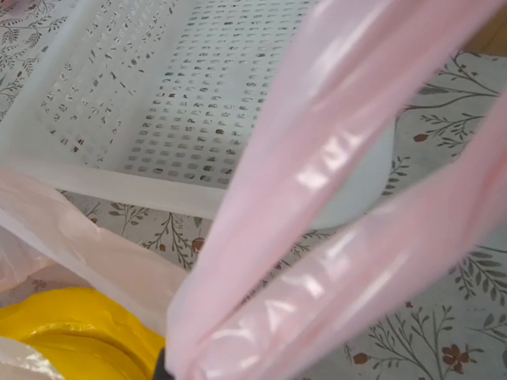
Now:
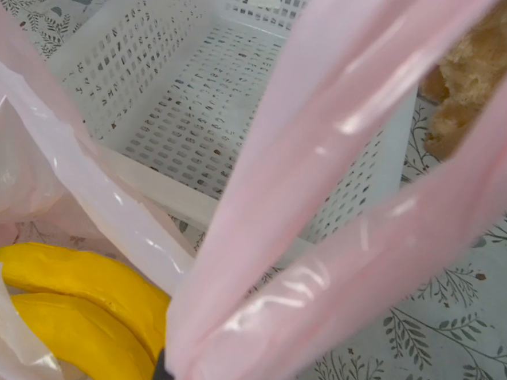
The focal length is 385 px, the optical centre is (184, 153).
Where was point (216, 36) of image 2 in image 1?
[198, 15]
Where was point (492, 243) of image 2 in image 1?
out of view
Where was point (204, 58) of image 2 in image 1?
[190, 40]
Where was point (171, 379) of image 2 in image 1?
on the gripper
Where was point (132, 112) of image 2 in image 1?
[127, 121]
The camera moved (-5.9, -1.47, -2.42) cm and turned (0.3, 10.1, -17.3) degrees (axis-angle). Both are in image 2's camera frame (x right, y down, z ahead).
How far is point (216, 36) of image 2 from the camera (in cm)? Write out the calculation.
Match in image 1: (198, 15)
Lens distortion: small, but non-square pixels can throw off triangulation
Depth ≈ 49.1 cm
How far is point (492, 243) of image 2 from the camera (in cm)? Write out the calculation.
Match in image 1: out of view, so can't triangulate
Depth ≈ 34.4 cm
